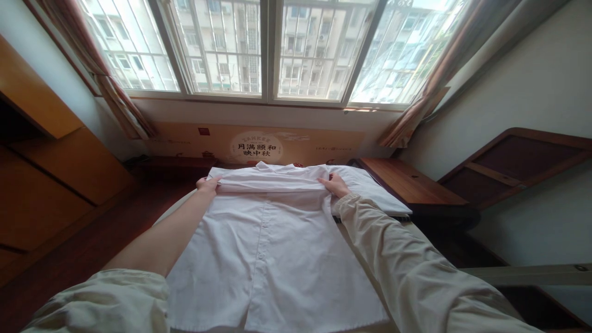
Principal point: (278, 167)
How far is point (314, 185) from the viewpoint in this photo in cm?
54.0

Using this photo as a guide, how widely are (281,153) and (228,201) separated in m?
1.102

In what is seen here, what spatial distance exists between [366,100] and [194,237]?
1.658 m

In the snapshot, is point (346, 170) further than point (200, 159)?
No

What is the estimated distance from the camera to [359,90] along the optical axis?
123.9 centimetres

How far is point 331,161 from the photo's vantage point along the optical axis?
65.00 inches

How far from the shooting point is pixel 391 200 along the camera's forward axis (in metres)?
0.483

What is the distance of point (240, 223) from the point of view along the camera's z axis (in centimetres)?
43.7

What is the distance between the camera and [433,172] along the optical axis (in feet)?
3.990

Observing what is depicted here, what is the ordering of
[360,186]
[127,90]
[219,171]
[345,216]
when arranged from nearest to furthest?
1. [345,216]
2. [360,186]
3. [219,171]
4. [127,90]

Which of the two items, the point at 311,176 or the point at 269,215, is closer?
the point at 269,215

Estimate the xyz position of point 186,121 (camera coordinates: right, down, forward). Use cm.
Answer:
(-83.5, -54.8, 132.7)

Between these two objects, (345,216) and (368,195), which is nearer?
(345,216)

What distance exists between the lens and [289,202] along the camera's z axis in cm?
51.6

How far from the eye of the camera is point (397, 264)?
255mm

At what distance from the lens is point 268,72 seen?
1.113 m

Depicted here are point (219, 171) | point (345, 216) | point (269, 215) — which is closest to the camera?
point (345, 216)

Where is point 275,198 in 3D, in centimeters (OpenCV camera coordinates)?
(-1.4, 15.5, 53.3)

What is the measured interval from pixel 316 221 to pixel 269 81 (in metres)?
1.318

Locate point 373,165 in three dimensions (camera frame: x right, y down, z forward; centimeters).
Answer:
(83.8, -0.9, 129.5)

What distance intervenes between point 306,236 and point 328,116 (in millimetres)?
1355

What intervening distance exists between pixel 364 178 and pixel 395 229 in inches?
13.93

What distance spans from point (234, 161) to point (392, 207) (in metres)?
1.547
